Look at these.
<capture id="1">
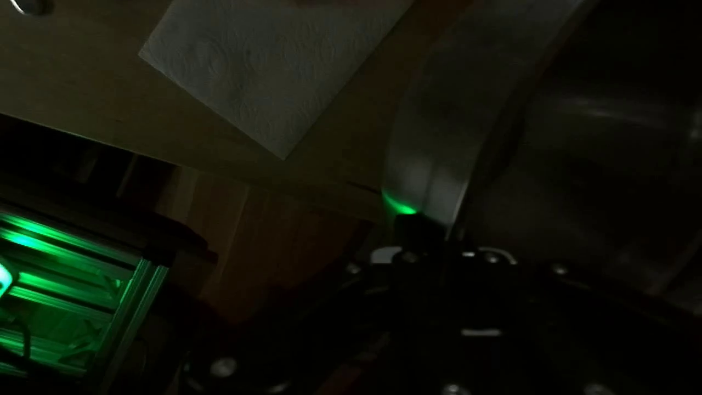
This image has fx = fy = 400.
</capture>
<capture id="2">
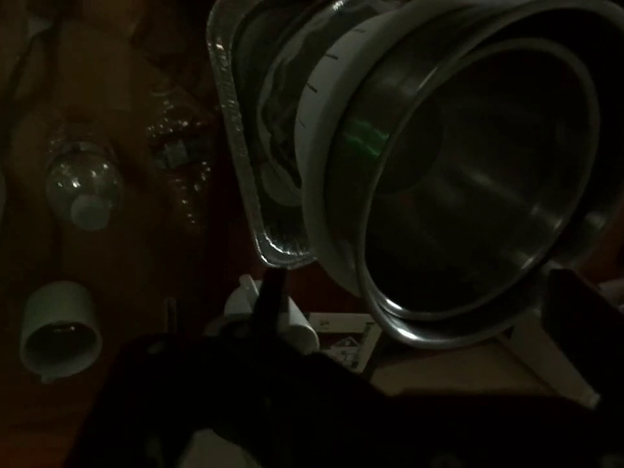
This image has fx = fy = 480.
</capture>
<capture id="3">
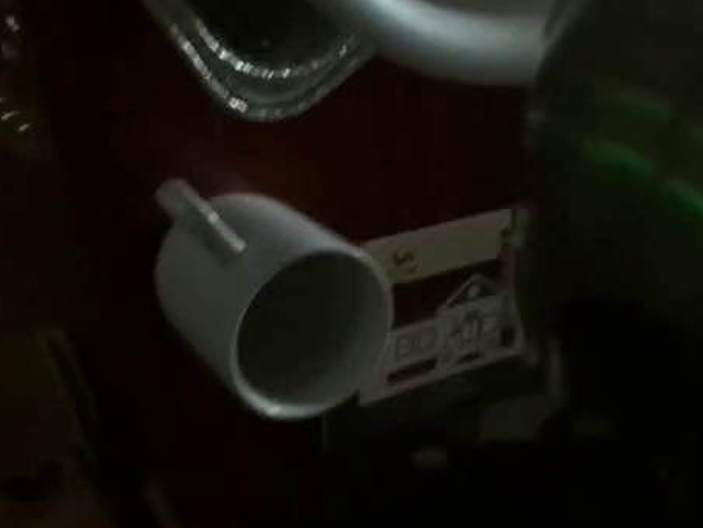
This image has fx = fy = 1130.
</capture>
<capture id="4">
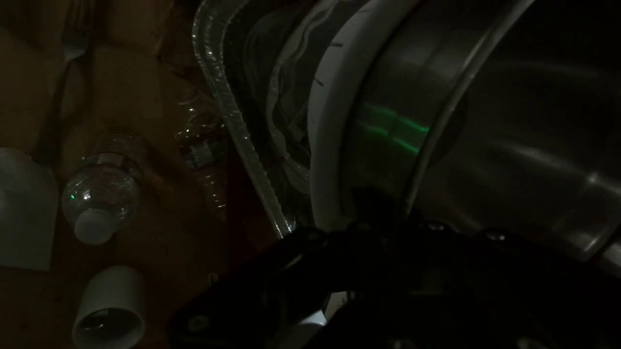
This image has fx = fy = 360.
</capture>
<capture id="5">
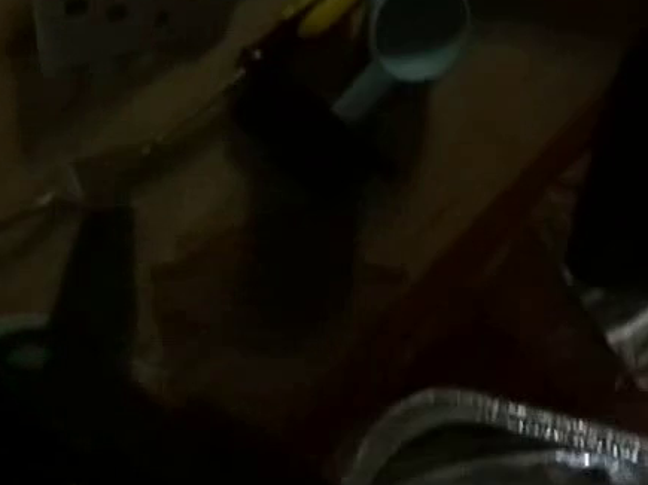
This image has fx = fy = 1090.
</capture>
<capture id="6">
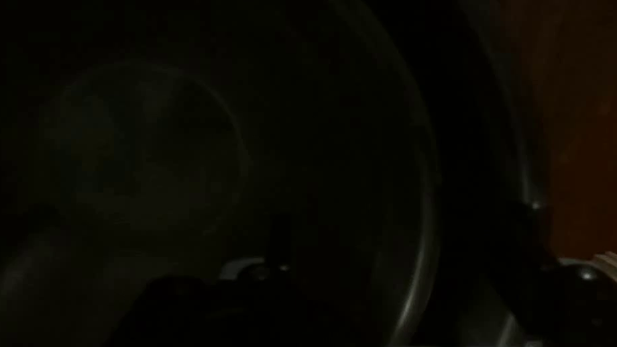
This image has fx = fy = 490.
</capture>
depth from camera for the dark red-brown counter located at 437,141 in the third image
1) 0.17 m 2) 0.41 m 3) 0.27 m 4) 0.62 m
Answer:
4
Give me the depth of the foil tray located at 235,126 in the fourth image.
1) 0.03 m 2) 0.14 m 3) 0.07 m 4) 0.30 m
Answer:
4
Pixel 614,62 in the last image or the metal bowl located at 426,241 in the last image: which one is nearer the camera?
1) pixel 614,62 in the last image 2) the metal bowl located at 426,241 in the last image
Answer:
2
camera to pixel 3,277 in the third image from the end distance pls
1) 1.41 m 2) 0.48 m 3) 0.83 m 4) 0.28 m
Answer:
2
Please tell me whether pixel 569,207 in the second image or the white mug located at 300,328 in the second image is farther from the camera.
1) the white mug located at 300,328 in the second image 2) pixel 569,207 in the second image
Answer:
1
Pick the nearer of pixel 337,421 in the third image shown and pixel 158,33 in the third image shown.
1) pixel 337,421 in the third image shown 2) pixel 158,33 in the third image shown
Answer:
2
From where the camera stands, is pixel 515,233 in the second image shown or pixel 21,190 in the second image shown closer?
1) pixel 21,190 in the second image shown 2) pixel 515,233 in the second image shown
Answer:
2
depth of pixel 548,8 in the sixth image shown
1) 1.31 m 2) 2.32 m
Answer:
1
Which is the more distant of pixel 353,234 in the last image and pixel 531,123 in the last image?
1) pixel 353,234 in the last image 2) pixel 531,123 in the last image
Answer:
1
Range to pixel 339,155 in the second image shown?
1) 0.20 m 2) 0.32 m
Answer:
2
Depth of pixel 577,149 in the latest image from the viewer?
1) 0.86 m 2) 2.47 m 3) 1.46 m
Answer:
3
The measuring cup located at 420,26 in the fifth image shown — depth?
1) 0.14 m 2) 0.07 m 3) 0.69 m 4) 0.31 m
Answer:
3
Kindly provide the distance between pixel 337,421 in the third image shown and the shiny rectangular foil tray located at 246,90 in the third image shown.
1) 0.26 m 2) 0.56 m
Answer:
1
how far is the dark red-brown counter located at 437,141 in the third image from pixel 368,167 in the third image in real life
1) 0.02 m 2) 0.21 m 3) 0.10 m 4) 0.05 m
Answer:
4
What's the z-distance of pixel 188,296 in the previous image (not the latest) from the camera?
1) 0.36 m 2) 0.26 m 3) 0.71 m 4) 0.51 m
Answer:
3
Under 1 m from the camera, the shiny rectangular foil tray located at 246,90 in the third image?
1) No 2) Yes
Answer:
2
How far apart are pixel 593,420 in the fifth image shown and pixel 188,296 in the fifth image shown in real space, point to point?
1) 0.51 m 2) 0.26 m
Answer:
2
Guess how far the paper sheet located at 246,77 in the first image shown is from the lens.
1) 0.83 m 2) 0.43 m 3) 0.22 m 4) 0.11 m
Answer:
2
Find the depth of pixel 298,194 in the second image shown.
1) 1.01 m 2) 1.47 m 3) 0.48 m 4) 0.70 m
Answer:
3
